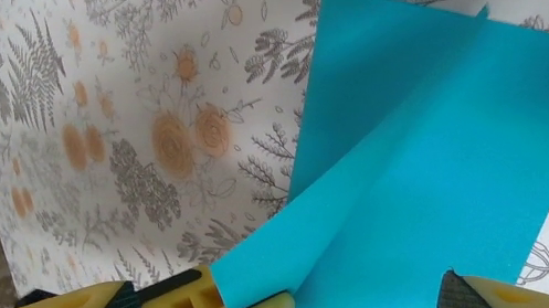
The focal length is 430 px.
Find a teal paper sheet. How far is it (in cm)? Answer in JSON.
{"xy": [445, 118], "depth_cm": 14.1}
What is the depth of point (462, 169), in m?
0.14
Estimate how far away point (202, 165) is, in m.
0.24
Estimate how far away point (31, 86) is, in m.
0.39
